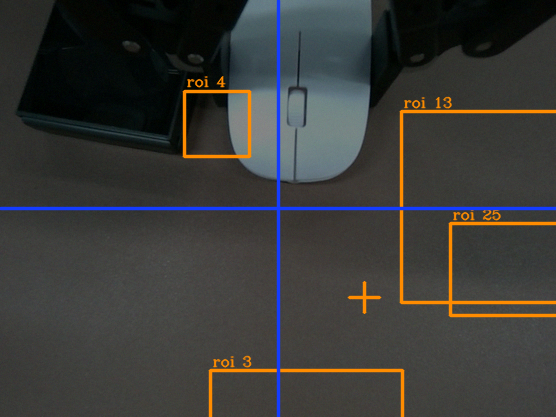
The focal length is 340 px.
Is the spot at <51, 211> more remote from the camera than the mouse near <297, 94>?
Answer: Yep.
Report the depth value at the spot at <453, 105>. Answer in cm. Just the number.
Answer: 14.7
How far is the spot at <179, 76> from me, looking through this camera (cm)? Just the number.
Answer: 14.0
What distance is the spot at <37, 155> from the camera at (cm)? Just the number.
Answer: 15.6
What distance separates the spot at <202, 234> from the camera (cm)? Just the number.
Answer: 14.5
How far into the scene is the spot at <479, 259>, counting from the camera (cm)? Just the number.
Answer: 13.6
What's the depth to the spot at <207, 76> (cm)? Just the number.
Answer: 12.9
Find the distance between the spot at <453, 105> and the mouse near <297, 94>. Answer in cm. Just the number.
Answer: 7.3
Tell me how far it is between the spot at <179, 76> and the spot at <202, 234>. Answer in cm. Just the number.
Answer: 6.7
